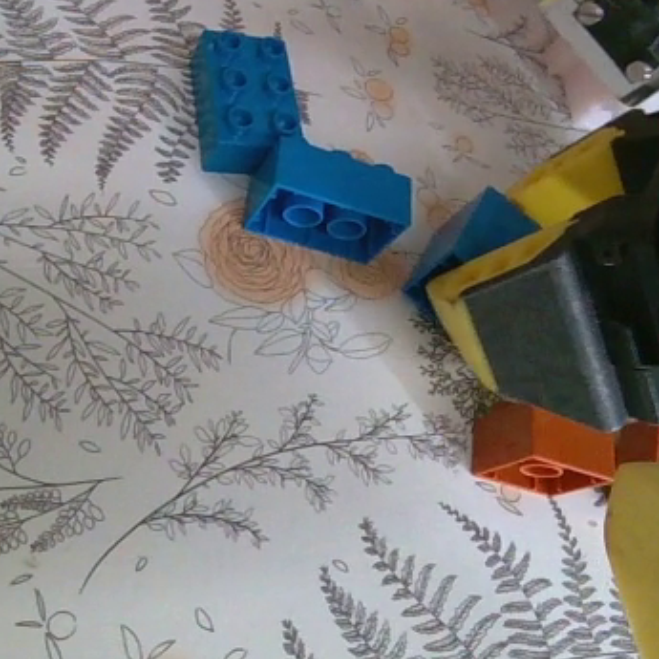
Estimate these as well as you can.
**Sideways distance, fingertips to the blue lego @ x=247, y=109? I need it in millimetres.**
14 mm left

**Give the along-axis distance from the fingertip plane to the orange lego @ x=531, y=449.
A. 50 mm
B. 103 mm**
B.

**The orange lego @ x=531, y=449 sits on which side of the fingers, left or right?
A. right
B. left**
A.

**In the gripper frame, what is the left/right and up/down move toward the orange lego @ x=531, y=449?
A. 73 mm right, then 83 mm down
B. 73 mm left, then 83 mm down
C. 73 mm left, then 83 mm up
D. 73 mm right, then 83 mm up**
A.

